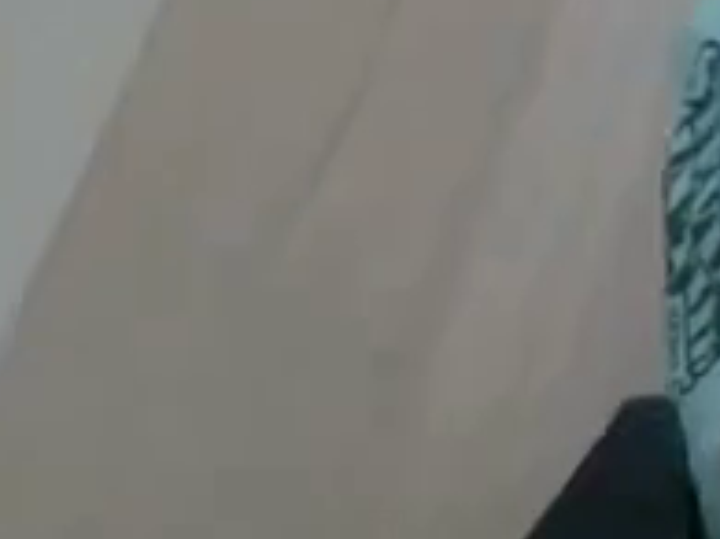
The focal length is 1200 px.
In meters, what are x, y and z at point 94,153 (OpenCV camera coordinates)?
(-0.031, -0.014, 0.151)

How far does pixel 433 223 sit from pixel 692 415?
0.176 ft

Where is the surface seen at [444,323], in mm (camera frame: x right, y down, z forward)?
(10, 6, 140)

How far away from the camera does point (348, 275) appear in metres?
0.143

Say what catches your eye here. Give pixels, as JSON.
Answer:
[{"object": "held packet", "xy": [707, 252]}]

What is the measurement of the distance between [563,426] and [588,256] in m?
0.021

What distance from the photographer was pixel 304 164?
14.8cm

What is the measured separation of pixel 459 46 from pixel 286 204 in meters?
0.030

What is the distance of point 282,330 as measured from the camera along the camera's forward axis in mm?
142

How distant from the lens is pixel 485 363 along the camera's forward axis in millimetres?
138

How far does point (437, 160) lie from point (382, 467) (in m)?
0.037

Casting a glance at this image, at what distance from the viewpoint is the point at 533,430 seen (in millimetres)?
136

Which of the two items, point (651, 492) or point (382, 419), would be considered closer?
point (651, 492)

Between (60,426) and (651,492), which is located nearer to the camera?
(651,492)

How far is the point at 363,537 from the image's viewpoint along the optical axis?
134mm

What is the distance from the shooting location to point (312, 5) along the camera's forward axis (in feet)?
0.505

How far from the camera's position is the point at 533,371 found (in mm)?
138
